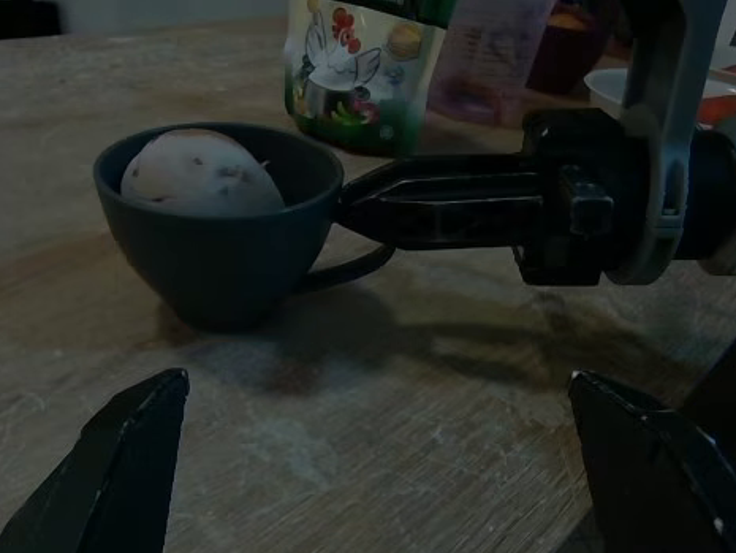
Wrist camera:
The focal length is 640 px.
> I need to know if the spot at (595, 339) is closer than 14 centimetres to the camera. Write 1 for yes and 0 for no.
0
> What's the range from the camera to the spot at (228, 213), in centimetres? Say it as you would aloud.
Twenty-three centimetres.
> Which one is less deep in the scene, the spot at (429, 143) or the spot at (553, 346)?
The spot at (553, 346).
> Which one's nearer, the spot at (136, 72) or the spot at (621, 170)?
The spot at (621, 170).
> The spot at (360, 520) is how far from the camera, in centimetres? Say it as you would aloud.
Twenty centimetres.
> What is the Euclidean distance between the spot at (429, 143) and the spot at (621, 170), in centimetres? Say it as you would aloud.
Thirty centimetres.
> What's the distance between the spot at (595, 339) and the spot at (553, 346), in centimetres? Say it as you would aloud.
Two centimetres.
